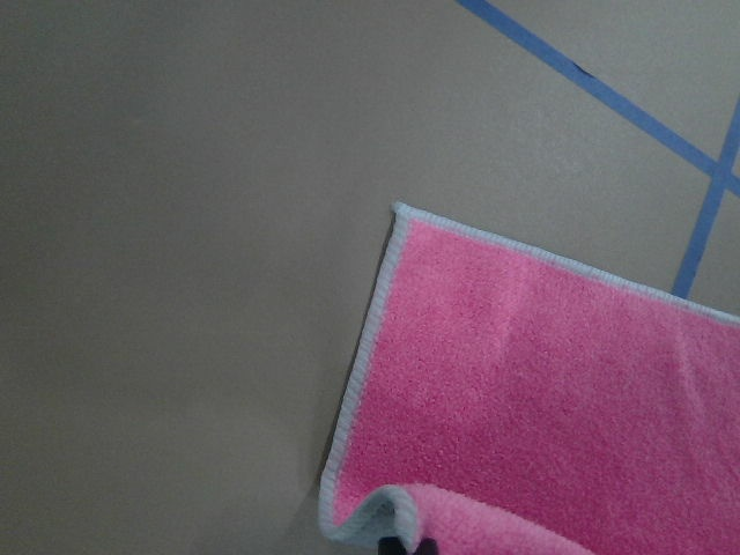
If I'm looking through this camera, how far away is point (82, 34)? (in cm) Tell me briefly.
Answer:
The z-distance from the camera to point (82, 34) is 22cm.
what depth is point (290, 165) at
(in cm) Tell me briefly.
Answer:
The depth at point (290, 165) is 24cm.
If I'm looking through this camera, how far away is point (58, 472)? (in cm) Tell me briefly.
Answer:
Point (58, 472) is at a depth of 20cm.
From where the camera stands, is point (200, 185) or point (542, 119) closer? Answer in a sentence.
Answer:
From the camera's viewpoint, the closer of point (200, 185) and point (542, 119) is point (200, 185).
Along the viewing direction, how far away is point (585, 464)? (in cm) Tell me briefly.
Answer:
The z-distance from the camera to point (585, 464) is 25cm.
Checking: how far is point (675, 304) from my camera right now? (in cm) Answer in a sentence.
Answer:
Seen from the camera, point (675, 304) lies at a depth of 27cm.
